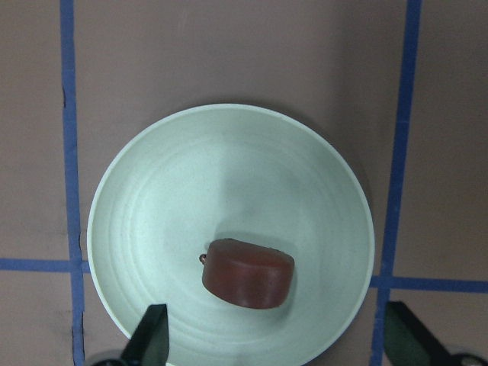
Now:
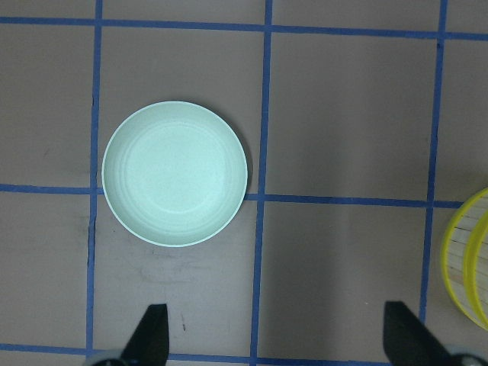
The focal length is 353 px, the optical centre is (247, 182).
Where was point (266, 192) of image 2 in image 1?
[395, 273]
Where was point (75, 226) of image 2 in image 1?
[48, 324]
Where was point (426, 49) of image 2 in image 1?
out of view
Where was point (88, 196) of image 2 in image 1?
[68, 276]
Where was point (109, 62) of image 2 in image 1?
[92, 20]
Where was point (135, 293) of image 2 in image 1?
out of view
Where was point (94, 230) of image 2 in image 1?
[82, 333]
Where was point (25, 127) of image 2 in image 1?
out of view
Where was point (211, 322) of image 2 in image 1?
out of view
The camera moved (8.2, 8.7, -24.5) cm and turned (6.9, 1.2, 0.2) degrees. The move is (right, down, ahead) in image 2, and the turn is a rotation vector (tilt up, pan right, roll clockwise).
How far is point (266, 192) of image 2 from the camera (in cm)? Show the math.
In image 1: (395, 273)
Lens distortion: small
With the camera's turn undone = (395, 273) rotated by (-6.9, -1.2, -0.2) degrees = (392, 318)
Shift in x = 392 - 266 = 126 px
Pixels from centre = 392 - 247 = 145 px
Depth = (focal length * move right - pixels from centre * move ahead) / shift = (353 * 8.2 - 145 * (-24.5)) / 126 = (2894.6 - (-3552.5)) / 126 = 6447.1 / 126 = 51.2 cm
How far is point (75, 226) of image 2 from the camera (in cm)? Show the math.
In image 1: (48, 324)
Lens distortion: small
With the camera's turn undone = (48, 324) rotated by (-6.9, -1.2, -0.2) degrees = (26, 379)
Shift in y = 379 - 226 = 153 px
Pixels from centre = 379 - 182 = 197 px
Depth = (focal length * move down - pixels from centre * move ahead) / shift = (353 * 8.7 - 197 * (-24.5)) / 153 = (3071.1 - (-4826.5)) / 153 = 7897.6 / 153 = 51.6 cm
